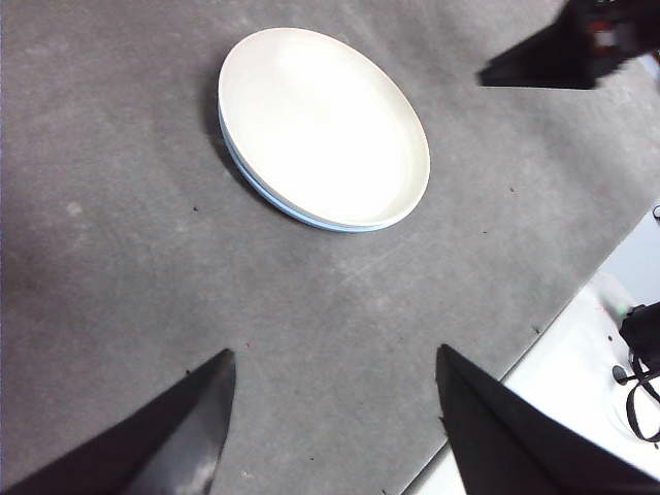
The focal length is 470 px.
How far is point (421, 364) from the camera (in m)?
0.387
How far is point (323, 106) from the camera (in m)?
0.459
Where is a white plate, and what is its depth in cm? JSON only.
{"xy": [322, 128], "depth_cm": 44.6}
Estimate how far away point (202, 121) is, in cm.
39.5
